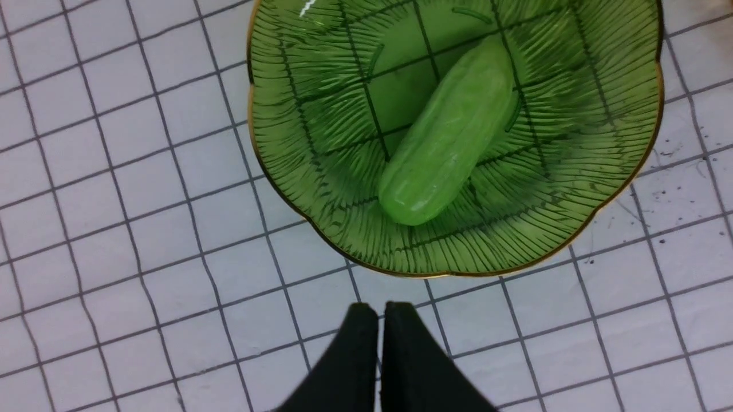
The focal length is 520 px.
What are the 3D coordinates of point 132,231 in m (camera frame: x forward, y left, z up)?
(0.375, 0.170, -0.014)

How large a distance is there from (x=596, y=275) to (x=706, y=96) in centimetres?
13.3

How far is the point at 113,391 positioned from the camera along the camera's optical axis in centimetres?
37.6

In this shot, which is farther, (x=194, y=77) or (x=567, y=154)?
(x=194, y=77)

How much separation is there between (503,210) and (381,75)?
12.3cm

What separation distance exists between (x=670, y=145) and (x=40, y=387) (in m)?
0.470

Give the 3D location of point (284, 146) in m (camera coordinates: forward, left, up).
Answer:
(0.340, 0.056, 0.043)

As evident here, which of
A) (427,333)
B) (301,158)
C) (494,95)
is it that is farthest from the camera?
(301,158)

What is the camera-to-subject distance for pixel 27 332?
384 millimetres

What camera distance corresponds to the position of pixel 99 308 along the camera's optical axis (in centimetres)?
37.7

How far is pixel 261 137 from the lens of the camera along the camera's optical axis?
327 mm

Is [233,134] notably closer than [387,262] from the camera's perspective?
No

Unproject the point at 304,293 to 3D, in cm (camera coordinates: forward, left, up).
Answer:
(36.0, 4.5, -5.6)

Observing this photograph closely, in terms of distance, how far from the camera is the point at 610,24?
320 mm

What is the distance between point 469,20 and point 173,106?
215mm

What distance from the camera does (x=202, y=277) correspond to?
0.369 metres

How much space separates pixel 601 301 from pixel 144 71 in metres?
0.354

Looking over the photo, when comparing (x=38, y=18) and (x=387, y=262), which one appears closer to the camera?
(x=387, y=262)

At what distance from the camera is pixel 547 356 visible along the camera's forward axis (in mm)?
342

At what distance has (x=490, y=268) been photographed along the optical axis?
31.1 cm

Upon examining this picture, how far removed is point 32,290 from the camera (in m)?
0.383

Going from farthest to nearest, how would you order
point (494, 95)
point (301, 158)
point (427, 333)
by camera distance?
point (301, 158) > point (494, 95) > point (427, 333)

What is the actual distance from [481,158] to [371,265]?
0.347ft
